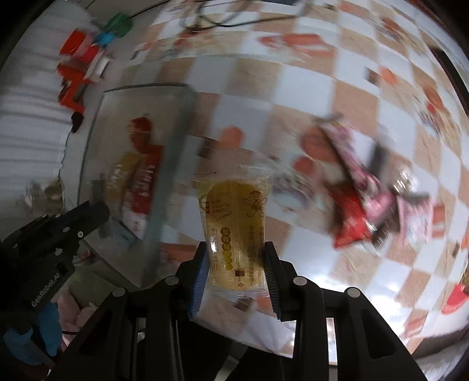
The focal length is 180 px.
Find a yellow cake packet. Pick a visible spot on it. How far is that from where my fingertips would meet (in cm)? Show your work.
Where the fingertips would meet: at (237, 249), depth ≈ 12.9 cm
Yellow cake packet: at (232, 205), depth ≈ 10.6 cm
Forward = object depth - fingertip depth = 10.6 - 12.9 = -2.3 cm
Right of the fingertips ≈ -0.3 cm
Down from the fingertips ≈ -3.3 cm
Straight-line distance = √(forward² + right² + down²) = √((-2.3)² + (-0.3)² + (-3.3)²) = 4.0 cm
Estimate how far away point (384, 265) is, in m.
0.170
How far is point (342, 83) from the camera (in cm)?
16.7
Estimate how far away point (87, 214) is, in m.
0.122
